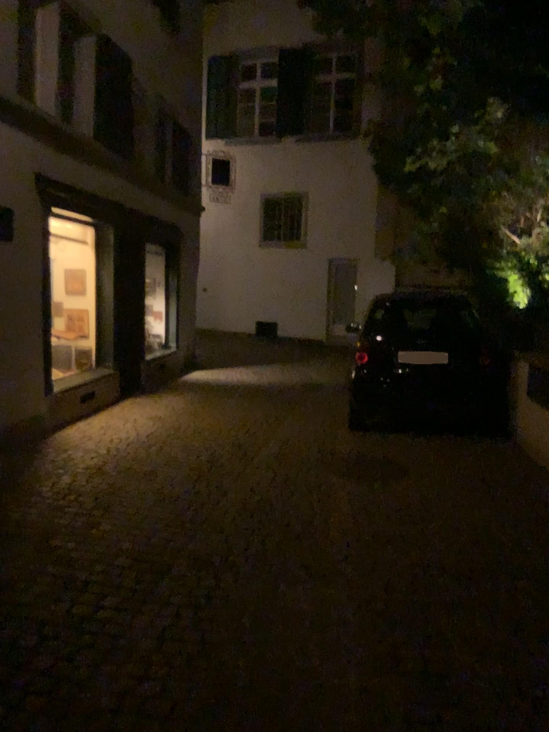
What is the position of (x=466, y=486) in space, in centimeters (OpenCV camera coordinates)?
(146, 97, 470)

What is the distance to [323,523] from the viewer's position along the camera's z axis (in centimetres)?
407

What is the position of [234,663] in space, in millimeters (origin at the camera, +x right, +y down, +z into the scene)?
(-157, 1236, 2502)

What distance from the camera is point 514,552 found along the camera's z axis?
364 cm

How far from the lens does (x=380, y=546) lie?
3.71 m

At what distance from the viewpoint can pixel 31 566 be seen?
328cm

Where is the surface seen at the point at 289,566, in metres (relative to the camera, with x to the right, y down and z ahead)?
(0.09, 1.15, 3.41)

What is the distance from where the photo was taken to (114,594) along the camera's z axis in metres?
3.05

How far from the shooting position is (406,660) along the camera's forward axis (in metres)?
2.54

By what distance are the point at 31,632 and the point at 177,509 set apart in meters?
1.64

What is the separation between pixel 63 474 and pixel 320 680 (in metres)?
2.94

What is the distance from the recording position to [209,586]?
125 inches

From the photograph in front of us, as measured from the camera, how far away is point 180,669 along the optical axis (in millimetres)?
2467

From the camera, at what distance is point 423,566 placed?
345cm
